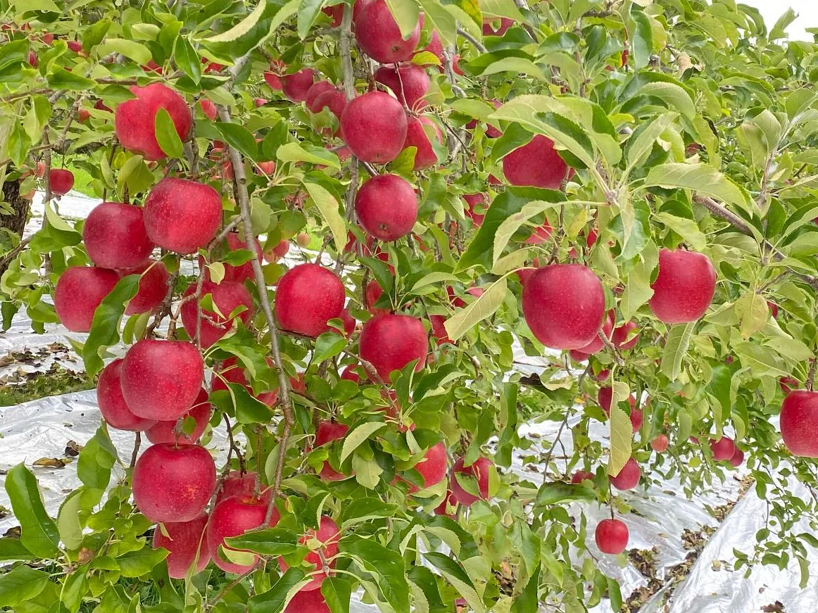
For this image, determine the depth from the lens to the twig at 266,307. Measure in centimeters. 86.2 centimetres.
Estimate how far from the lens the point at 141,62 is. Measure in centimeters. 78.5 centimetres.
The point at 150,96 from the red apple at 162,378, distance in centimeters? 29.6 centimetres.
